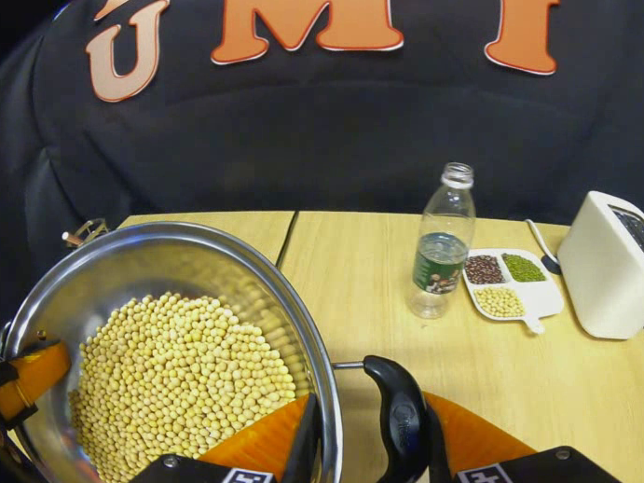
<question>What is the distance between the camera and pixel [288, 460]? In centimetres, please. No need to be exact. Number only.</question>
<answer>7</answer>
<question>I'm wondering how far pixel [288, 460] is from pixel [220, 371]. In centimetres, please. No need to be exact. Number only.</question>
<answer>10</answer>
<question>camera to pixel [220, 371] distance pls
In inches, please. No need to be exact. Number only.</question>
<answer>6</answer>
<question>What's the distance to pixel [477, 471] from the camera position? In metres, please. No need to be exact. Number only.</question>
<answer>0.05</answer>
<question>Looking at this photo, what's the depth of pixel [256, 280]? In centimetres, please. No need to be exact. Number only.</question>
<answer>16</answer>
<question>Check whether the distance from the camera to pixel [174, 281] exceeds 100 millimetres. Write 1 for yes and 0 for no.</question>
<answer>1</answer>
